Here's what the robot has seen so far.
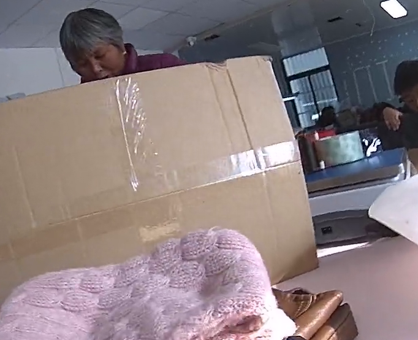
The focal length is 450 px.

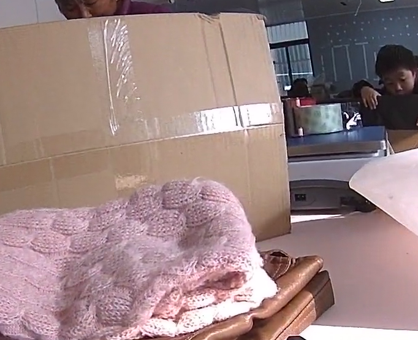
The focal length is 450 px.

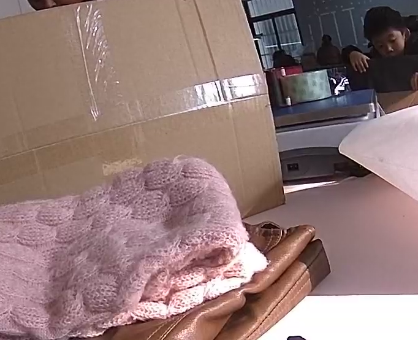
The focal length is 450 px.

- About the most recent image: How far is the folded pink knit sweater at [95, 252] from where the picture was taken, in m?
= 0.277
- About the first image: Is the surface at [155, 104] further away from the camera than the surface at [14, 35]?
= No.
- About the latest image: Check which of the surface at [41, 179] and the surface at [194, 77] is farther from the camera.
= surface at [194, 77]
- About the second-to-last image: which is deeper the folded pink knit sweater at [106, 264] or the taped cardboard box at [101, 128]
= taped cardboard box
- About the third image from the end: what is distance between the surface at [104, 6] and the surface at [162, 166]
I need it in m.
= 4.210
